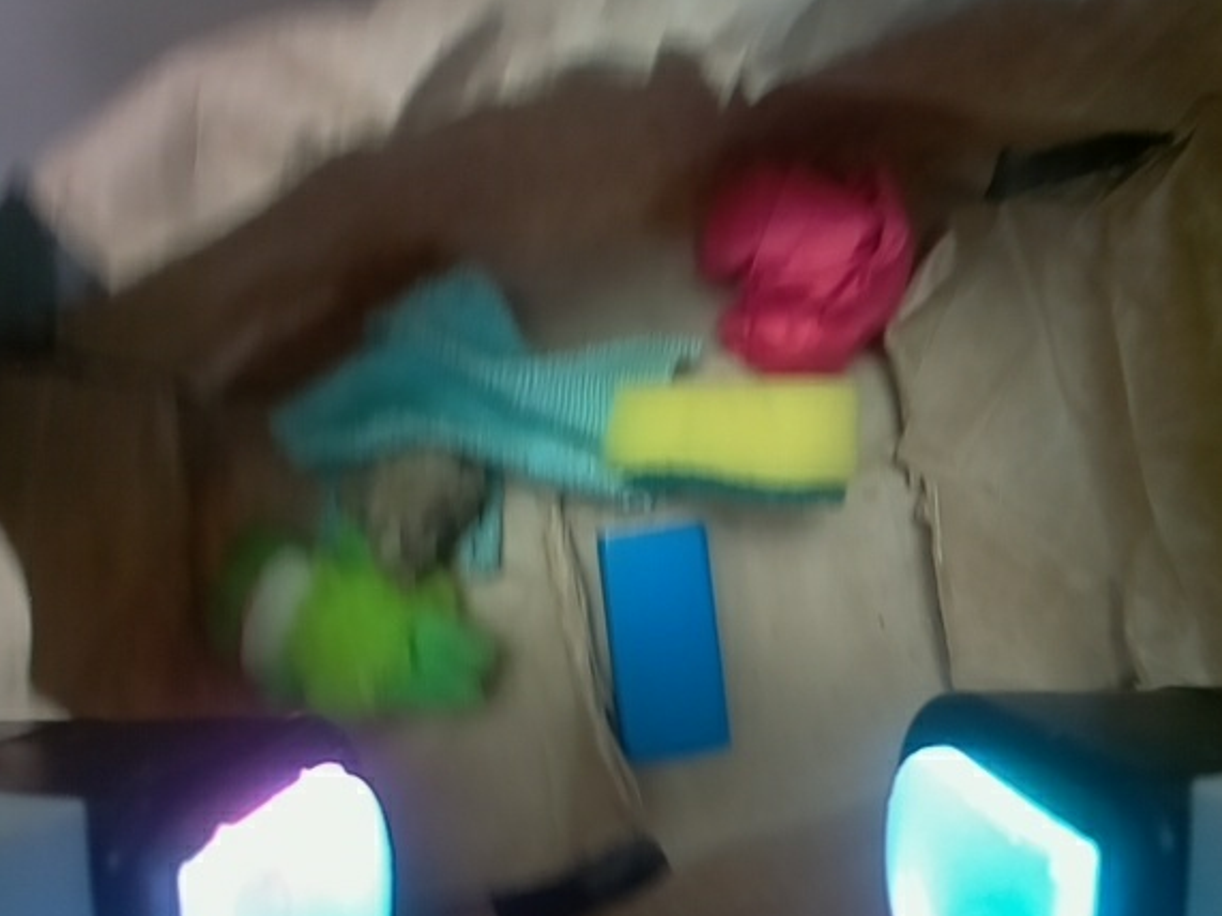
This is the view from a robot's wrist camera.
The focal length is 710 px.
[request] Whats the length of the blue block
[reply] About 2.4 inches, I think.
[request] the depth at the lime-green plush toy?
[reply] It's about 6.9 inches away.
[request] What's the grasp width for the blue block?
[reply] The blue block: about 1.1 inches.
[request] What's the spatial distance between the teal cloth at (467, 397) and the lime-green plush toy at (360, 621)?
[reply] Straight line: 2.4 inches.
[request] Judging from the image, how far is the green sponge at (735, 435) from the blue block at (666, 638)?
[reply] Approximately 2.4 inches.
